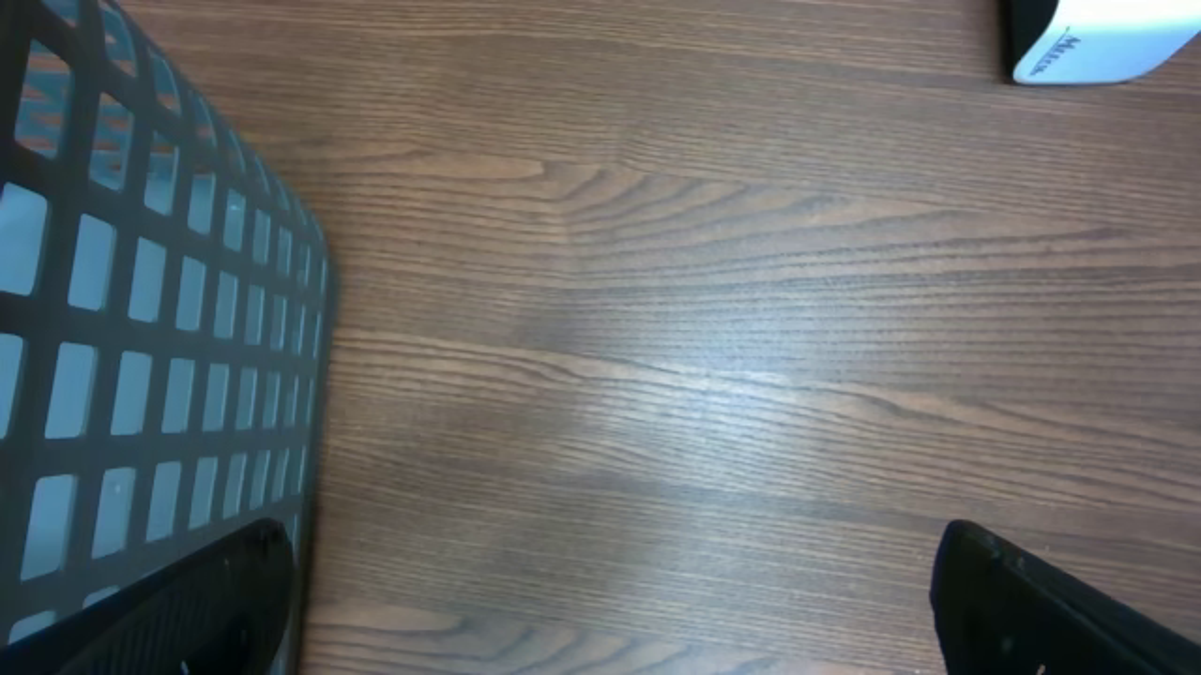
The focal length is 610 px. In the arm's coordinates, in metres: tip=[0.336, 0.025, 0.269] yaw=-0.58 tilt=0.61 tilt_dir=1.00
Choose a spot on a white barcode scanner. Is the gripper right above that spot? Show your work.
White barcode scanner: at (1081, 40)
Going straight down, the gripper lands at: (600, 465)
Error right in the picture ≈ 0.277 m
Error up in the picture ≈ 0.250 m
Picture right, in the arm's axes = (cos(yaw), sin(yaw)) = (cos(-0.58), sin(-0.58)) = (0.836, -0.548)
Picture up, in the arm's axes = (-sin(yaw), cos(yaw)) = (0.548, 0.836)
Move = error right × picture right + error up × picture up = 0.277 × (0.836, -0.548) + 0.250 × (0.548, 0.836) = (0.369, 0.057) m
Goal = tip + move = (0.336, 0.025) + (0.369, 0.057) = (0.705, 0.082) m
Distance to move = √(0.369² + 0.057²) = 0.373 m
Lined up (within 0.02 m)? 0.373 ≥ 0.02, so no
